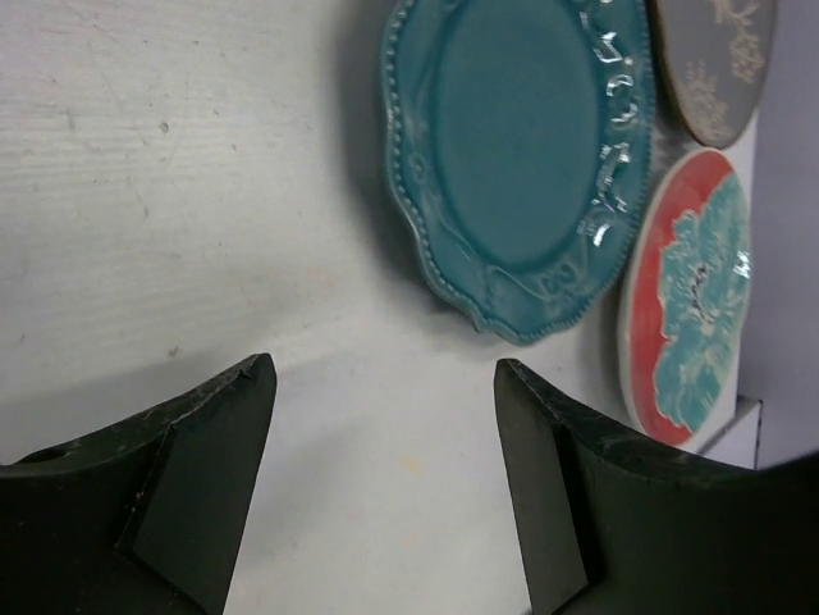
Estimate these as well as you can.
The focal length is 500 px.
<question>In this image, how far are the gripper's fingertips from the teal plate seen at (518,99)? No need to be exact. Don't use digits.</question>
<answer>one hundred fifty-eight millimetres</answer>
